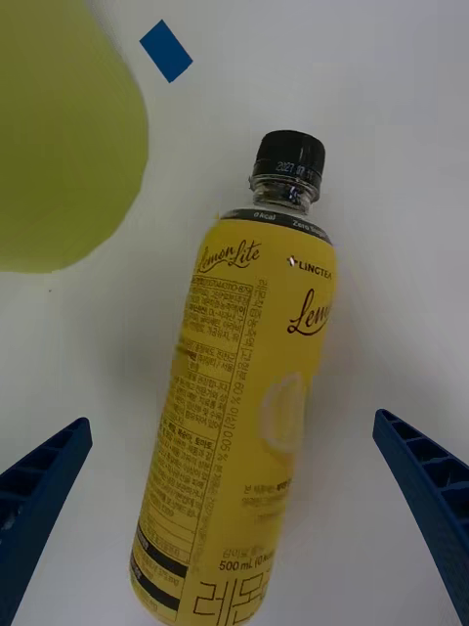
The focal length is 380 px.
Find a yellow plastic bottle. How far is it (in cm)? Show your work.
Position in the image: (245, 410)
Edges: (172, 364), (306, 395)
Apparent size = √((306 − 172)² + (395 − 364)²) = 138 px
Actual size ≈ 5.7 cm
Distance = focal length × actual size / apparent size = 380 × 5.7 / 138 = 15.7 cm
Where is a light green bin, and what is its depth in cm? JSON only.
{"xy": [59, 137], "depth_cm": 16.1}
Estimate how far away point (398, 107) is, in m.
0.19
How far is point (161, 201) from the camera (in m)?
0.23
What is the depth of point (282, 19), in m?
0.21
